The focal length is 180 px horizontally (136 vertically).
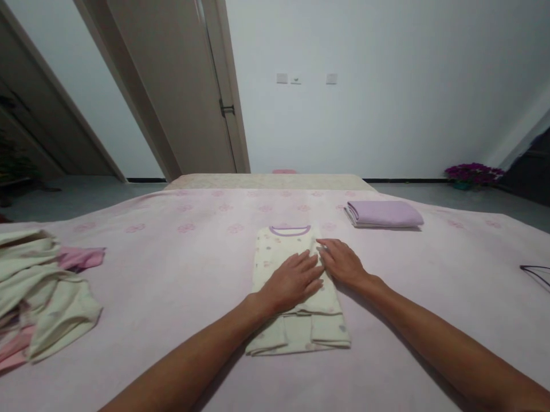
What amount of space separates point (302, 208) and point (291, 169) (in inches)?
44.77

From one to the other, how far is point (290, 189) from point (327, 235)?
403 mm

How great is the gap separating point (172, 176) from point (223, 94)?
119.0 centimetres

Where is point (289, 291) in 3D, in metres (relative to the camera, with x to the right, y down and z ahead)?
(0.028, 0.202, 0.321)

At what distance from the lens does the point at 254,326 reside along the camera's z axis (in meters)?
0.283

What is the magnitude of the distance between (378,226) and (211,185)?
77.0 cm

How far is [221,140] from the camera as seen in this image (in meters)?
1.967

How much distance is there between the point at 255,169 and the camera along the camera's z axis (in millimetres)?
1918

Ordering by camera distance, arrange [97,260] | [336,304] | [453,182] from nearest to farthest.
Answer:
1. [336,304]
2. [97,260]
3. [453,182]

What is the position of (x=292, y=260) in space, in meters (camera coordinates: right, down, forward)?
(0.041, 0.162, 0.401)

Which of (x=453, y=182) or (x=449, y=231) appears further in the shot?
(x=453, y=182)

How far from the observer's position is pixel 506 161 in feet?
5.246

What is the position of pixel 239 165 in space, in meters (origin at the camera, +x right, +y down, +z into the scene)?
(-0.388, -0.602, 2.073)

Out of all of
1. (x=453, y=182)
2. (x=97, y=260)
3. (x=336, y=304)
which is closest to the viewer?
(x=336, y=304)

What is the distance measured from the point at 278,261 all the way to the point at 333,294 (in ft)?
0.486

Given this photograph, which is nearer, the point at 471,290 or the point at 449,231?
the point at 471,290

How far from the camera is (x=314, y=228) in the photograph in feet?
1.799

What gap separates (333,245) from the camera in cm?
39.0

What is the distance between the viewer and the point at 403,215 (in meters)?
0.521

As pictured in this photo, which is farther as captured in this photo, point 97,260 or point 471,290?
point 97,260

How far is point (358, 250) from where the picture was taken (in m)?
0.444

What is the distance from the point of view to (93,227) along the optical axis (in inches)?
25.26

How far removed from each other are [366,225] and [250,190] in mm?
541
